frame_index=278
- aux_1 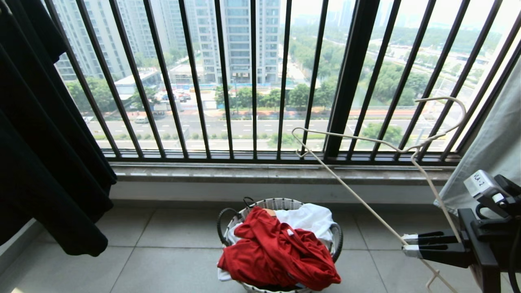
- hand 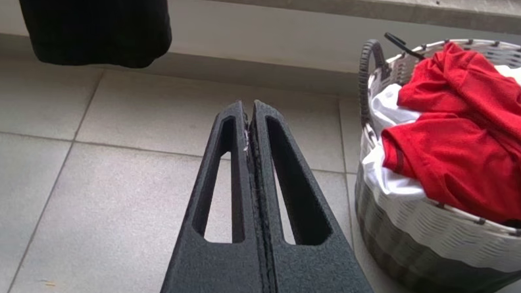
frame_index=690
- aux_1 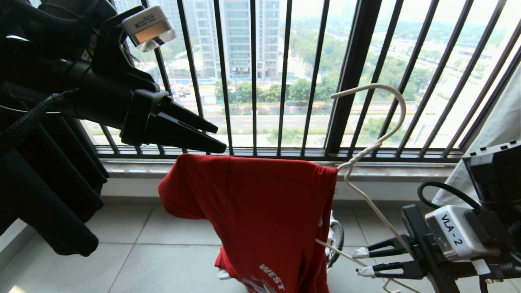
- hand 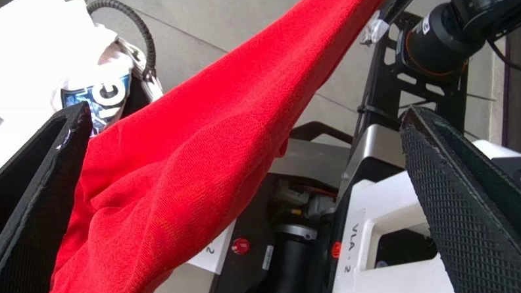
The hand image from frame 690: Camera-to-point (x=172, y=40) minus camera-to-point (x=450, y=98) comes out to three hundred eighty-two millimetres.
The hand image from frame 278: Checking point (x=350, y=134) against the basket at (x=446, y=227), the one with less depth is the basket at (x=446, y=227).
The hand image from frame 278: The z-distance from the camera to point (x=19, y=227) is seven hundred seventy-eight millimetres.
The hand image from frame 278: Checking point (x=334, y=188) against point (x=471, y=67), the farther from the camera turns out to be point (x=334, y=188).
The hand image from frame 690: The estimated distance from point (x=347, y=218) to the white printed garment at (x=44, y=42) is four hundred ninety millimetres.
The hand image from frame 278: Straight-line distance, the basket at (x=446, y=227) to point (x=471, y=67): two hundred fourteen millimetres.
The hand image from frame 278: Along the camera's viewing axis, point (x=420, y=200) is five hundred forty-nine millimetres out.
